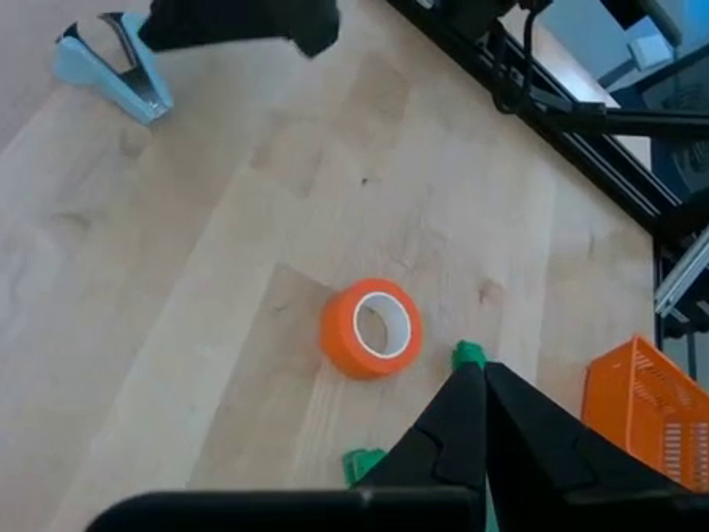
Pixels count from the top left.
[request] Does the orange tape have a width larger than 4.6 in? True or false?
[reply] False.
